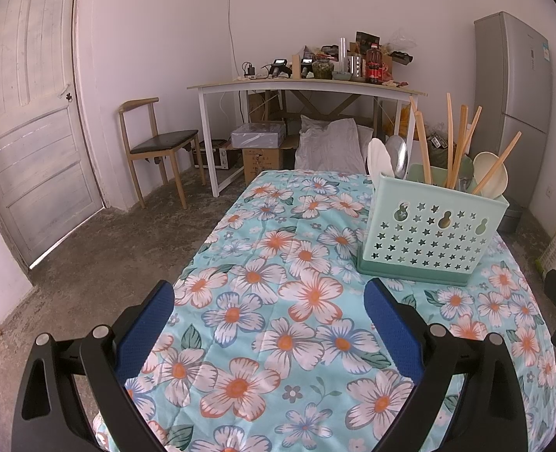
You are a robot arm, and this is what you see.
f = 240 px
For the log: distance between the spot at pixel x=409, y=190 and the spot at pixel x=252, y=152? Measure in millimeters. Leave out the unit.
1281
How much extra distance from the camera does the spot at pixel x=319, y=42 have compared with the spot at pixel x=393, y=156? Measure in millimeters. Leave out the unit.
1508
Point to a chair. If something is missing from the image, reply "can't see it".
x=156, y=148
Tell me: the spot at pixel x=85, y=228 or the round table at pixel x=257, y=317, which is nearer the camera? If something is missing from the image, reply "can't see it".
can't see it
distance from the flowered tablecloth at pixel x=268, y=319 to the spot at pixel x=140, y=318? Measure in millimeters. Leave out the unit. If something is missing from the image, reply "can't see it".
191
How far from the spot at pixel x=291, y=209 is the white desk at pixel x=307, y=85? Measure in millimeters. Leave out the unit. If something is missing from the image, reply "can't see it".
839
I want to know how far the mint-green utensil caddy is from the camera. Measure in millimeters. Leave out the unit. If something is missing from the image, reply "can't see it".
247
